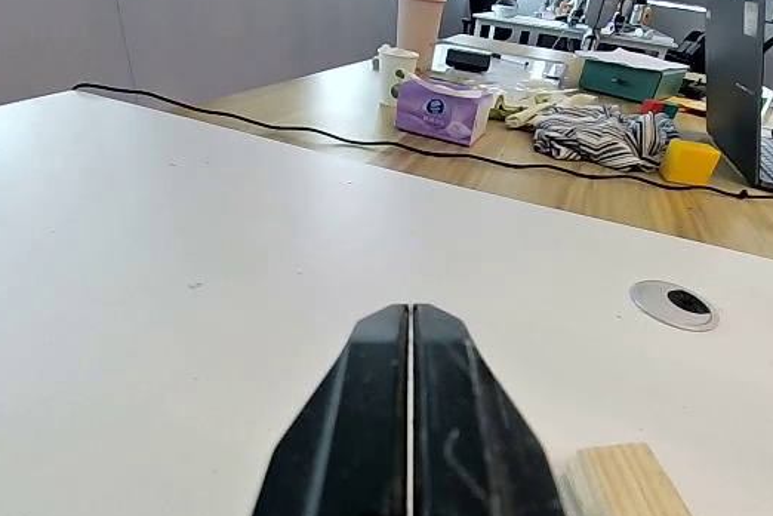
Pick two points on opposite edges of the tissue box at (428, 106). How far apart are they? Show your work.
True size ≈ 13.1 cm
Edges: (398, 99), (486, 121)
Size in the image = √((486 − 398)² + (121 − 99)²) = 91 px
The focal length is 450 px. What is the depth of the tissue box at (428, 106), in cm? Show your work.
Depth = focal length × true size / size in the image = 450 × 13.1 / 91 = 64.8 cm
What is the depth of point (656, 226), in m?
0.472
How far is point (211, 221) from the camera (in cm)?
35.1
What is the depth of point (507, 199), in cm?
44.5
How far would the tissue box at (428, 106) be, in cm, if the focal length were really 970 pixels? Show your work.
Depth = focal length × true size / size in the image = 970 × 13.1 / 91 = 139.6 cm
